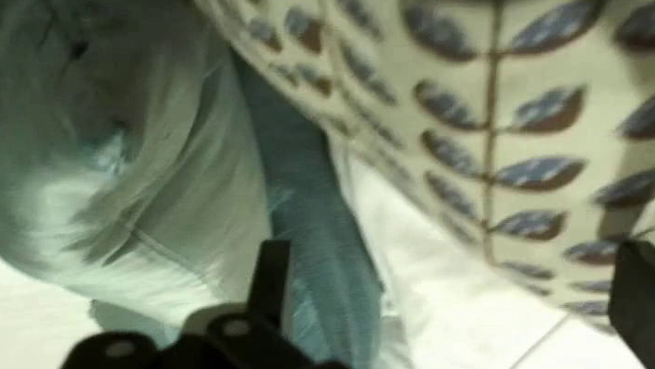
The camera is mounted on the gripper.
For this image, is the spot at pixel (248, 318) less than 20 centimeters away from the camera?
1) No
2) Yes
2
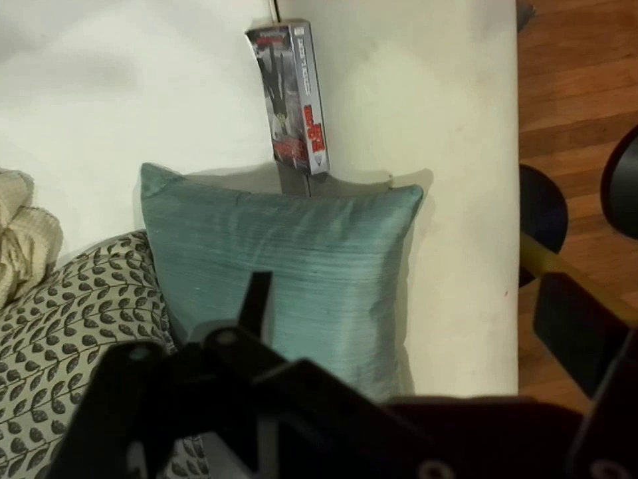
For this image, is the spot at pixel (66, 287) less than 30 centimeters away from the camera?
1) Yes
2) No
2
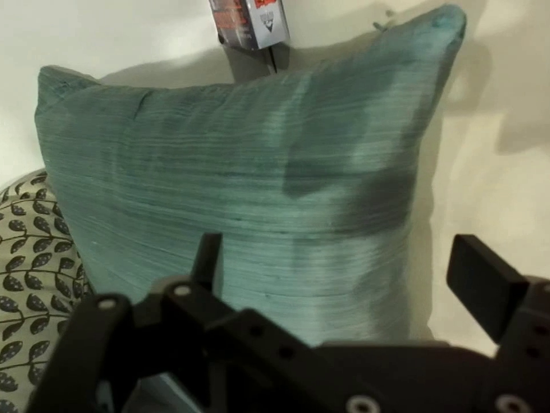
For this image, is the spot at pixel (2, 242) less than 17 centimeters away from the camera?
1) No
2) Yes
1
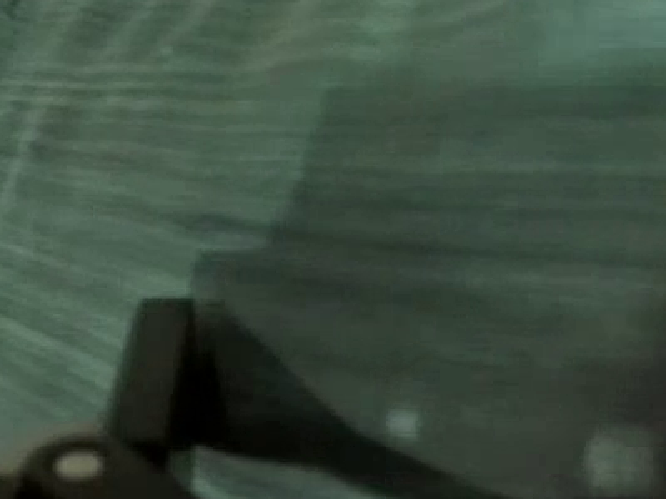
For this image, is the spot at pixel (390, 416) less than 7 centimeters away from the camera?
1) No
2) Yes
1
